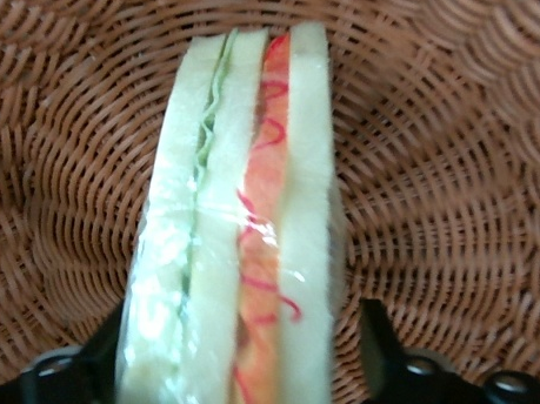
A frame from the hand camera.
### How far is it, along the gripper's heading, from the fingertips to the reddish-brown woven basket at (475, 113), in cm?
roughly 1.5 cm

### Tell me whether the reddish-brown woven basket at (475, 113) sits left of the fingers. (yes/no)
no

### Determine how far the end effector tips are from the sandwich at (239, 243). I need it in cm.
roughly 5.9 cm

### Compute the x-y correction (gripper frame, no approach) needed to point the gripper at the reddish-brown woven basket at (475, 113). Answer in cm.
8.1 cm to the right, 7.1 cm up

